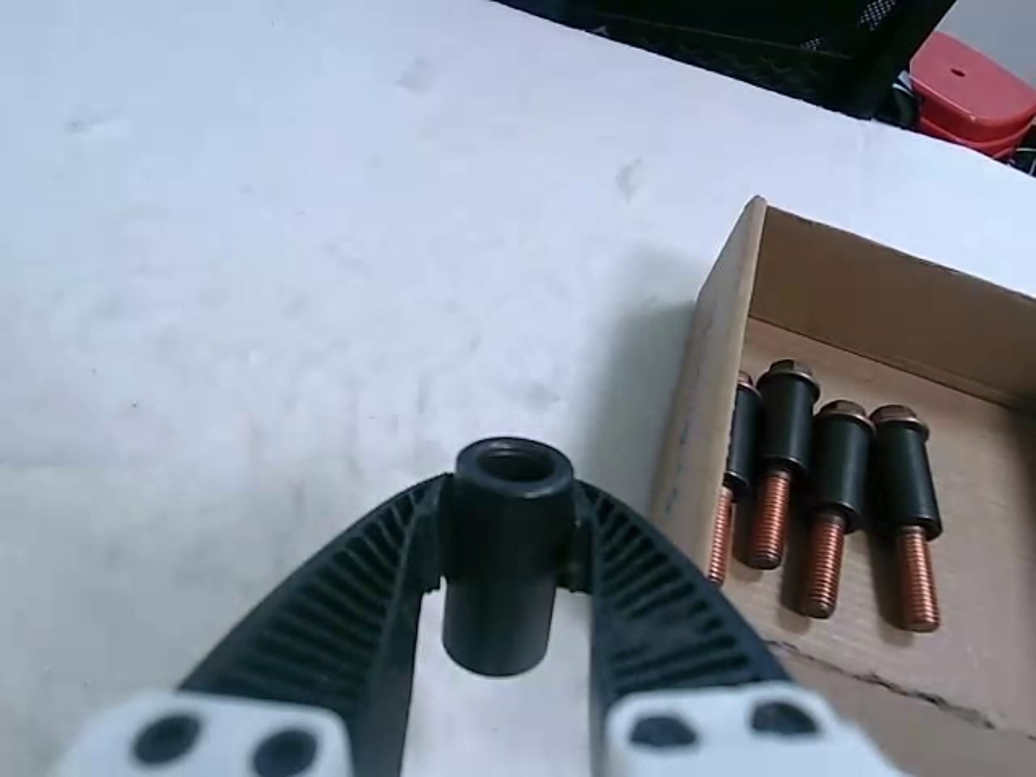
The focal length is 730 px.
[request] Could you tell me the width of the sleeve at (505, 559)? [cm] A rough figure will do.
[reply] 2
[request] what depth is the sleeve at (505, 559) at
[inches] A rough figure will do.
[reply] 5
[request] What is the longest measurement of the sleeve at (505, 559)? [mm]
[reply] 43
